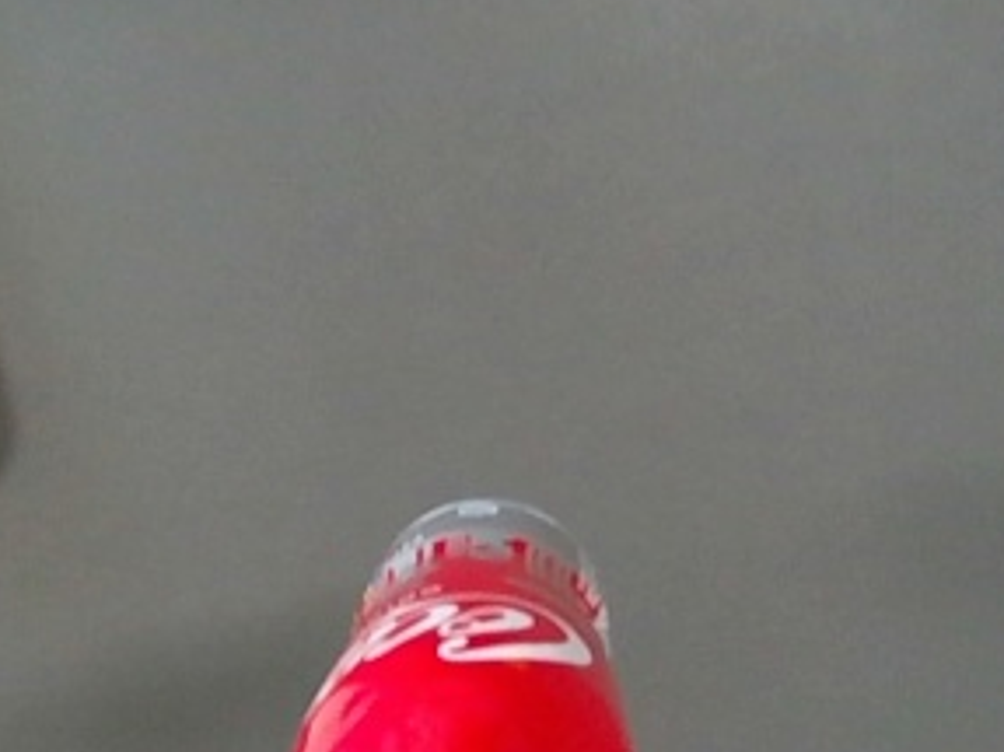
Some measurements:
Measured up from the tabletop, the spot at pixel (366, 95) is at 0.0 cm.
